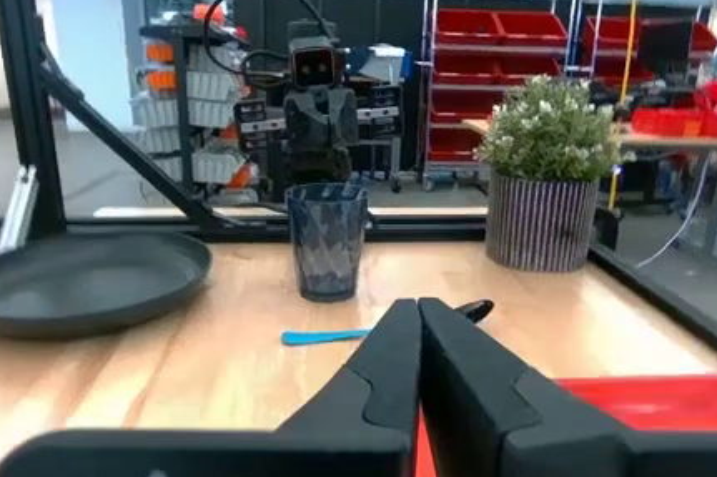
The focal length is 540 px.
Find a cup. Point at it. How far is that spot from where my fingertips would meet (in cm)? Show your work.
Where the fingertips would meet: pixel (413, 317), depth ≈ 10.9 cm
Cup: pixel (323, 205), depth ≈ 53.7 cm
Ahead = object depth - fingertip depth = 53.7 - 10.9 = 42.8 cm
Right of the fingertips ≈ -4.9 cm
Down from the fingertips ≈ -3.9 cm
Total distance = √(ahead² + right² + down²) = √(42.8² + (-4.9)² + (-3.9)²) = 43.3 cm
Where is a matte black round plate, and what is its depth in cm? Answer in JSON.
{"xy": [80, 285], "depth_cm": 59.0}
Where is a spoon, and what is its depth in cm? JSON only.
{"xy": [335, 334], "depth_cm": 50.4}
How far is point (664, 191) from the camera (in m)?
3.820
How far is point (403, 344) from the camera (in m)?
0.081
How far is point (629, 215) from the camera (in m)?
3.758
